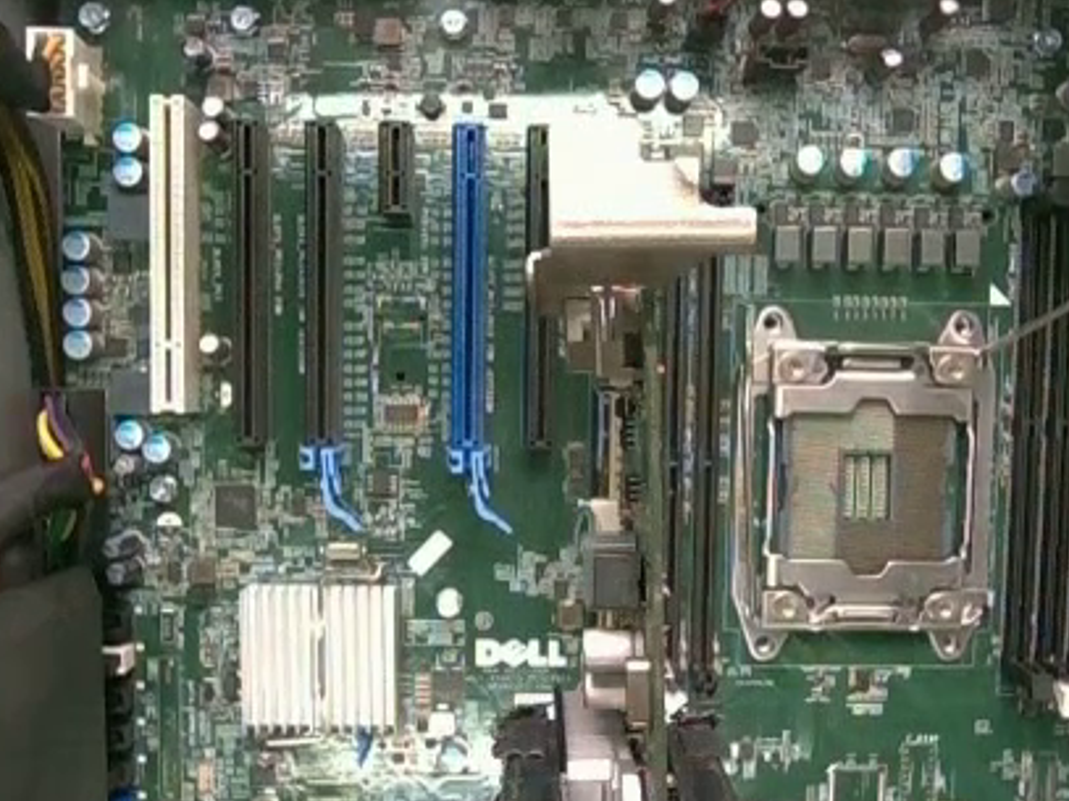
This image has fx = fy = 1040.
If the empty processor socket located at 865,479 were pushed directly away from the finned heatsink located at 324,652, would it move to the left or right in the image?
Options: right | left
right
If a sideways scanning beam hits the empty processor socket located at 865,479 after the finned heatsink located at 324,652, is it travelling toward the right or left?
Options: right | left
right
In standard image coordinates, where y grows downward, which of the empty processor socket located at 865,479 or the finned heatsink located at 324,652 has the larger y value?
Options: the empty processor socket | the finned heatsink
the finned heatsink
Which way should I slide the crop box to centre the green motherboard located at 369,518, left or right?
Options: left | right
left
